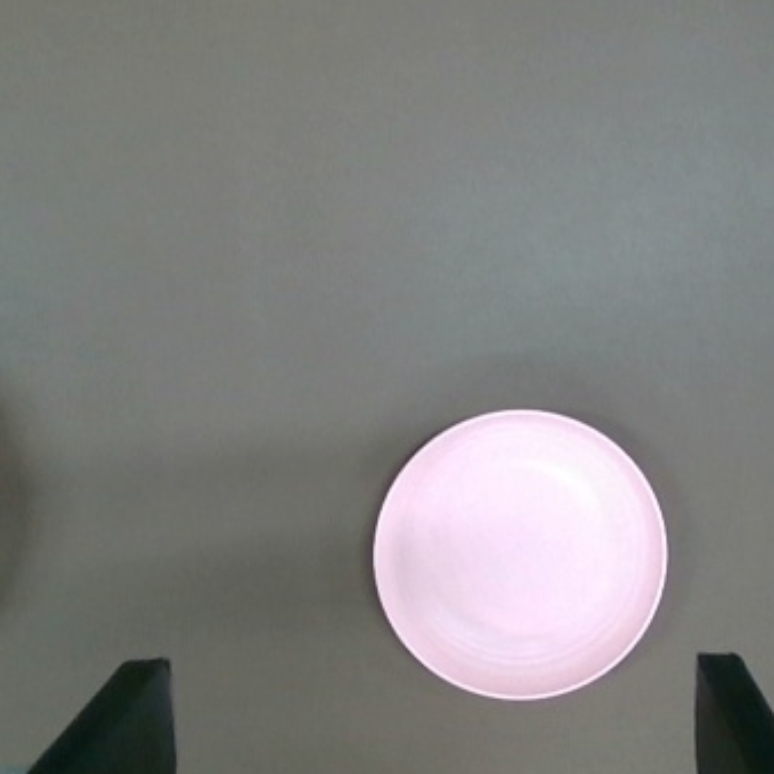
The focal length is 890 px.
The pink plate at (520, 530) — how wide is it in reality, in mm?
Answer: About 196 millimetres, judging by the image.
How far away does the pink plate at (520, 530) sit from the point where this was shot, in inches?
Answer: Looks like 24.0 inches.
